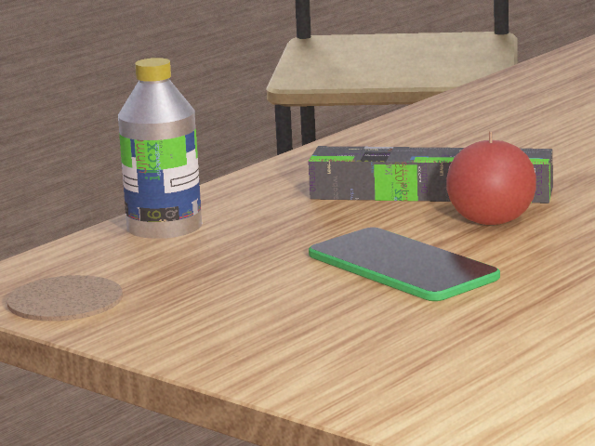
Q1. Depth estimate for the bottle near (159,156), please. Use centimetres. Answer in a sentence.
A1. From where the picture was taken, the bottle near (159,156) is about 166 centimeters away.

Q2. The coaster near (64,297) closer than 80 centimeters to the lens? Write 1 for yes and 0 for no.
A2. 0

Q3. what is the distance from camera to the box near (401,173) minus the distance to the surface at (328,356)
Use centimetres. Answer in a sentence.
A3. Compared with the surface at (328,356), the box near (401,173) is farther from the lens by 33 centimeters.

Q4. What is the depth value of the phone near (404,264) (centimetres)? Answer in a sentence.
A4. Looking through the camera, the phone near (404,264) is about 156 centimeters away.

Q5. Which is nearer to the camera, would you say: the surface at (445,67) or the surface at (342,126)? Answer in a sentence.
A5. Between the surface at (445,67) and the surface at (342,126), the lens is nearest to the surface at (445,67).

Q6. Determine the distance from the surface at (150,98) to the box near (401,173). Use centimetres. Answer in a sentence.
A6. The surface at (150,98) and the box near (401,173) sit about 24 centimeters from each other.

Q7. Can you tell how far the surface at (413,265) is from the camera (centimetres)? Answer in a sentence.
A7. The surface at (413,265) has a depth from the camera of 156 centimeters.

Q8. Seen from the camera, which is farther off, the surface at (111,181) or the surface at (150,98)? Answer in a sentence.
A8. Of the surface at (111,181) and the surface at (150,98), the one with the larger depth is the surface at (111,181).

